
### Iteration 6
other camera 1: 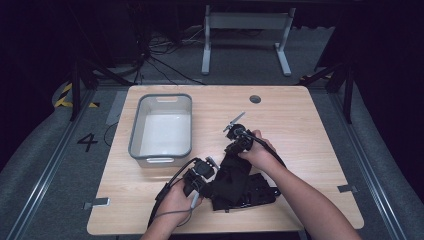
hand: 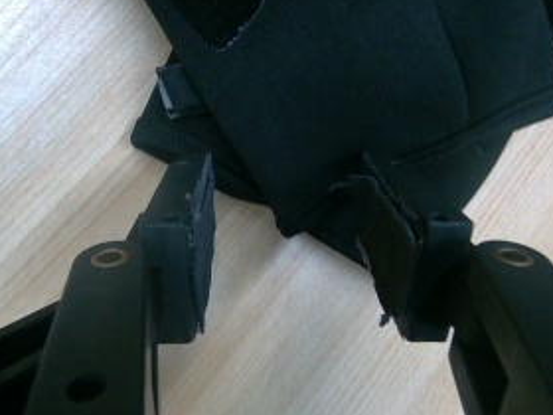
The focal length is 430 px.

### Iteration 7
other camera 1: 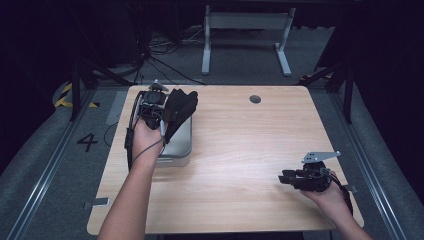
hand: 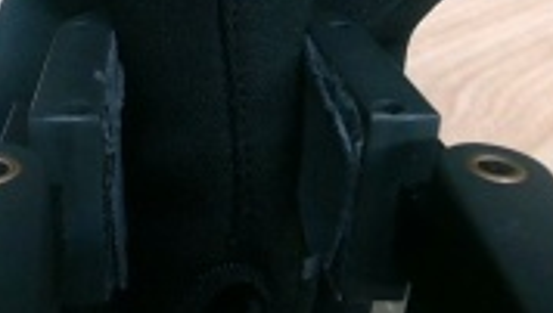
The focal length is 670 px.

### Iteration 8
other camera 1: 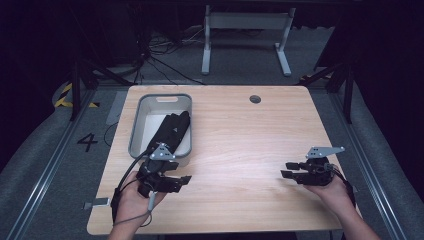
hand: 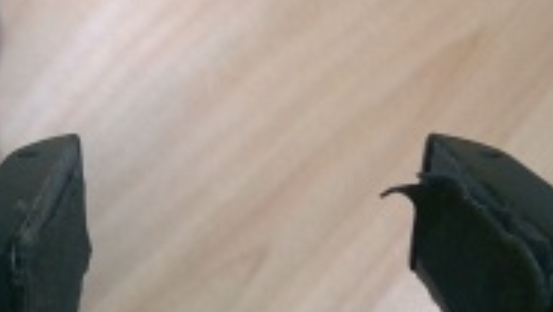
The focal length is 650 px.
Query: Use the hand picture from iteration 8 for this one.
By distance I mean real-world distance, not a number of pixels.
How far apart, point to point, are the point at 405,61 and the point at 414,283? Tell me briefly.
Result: Roughly 9.7 centimetres.
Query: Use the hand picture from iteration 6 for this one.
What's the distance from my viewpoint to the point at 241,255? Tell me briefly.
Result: About 12.3 centimetres.
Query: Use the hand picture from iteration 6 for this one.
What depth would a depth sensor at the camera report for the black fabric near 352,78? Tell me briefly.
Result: 11.1 centimetres, roughly.
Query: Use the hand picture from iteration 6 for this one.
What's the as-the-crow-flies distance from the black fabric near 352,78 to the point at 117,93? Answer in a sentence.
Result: I get 6.2 centimetres.
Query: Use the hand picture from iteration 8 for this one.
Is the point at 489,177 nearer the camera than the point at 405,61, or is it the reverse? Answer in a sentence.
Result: That's the point at 489,177.
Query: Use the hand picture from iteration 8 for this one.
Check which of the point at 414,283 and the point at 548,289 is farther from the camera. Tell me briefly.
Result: The point at 414,283, by depth.
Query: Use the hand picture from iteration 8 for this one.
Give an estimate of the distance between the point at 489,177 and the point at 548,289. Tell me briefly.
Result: Estimated: 2.3 centimetres.
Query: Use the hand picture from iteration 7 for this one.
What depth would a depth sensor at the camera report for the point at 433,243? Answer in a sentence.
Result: I'd say 7.9 centimetres.
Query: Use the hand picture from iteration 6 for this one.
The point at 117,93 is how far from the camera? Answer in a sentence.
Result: I'd estimate 11.0 centimetres.
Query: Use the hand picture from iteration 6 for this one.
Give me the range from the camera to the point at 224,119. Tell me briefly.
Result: Depth: 10.2 centimetres.
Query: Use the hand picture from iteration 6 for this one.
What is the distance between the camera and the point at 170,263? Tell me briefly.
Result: Roughly 7.6 centimetres.
